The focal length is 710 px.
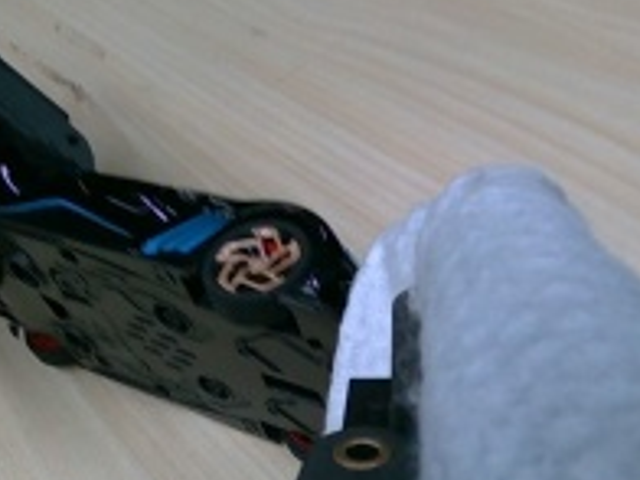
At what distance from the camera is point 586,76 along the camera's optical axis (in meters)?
0.27

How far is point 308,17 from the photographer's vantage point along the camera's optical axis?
0.34 m

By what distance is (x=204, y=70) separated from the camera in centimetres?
33.1

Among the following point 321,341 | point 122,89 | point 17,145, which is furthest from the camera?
point 122,89

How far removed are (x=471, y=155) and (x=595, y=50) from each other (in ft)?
0.26

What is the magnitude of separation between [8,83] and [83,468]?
0.336ft

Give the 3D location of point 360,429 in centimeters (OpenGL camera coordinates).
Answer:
(0.5, -2.1, -7.7)

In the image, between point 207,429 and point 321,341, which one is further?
point 207,429

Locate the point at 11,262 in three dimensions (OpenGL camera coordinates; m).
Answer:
(-0.072, -0.006, -0.177)

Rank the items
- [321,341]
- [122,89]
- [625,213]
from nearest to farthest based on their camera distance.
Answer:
[321,341], [625,213], [122,89]

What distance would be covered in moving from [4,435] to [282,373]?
10.2 centimetres

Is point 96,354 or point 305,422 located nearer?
point 305,422

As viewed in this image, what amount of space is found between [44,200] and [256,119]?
13.7 centimetres

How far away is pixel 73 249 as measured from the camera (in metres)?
0.16

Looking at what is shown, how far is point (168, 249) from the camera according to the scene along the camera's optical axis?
0.443ft

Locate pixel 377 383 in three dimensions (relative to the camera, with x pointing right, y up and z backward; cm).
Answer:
(0.8, -1.9, -9.3)

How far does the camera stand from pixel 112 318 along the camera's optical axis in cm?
17.2

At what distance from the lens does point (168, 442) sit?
192 millimetres

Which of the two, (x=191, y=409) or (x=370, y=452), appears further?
(x=191, y=409)

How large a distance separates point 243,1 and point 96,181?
23.2cm

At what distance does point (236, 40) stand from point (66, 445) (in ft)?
0.69

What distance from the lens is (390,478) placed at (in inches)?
2.70

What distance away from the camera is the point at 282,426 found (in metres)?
0.17
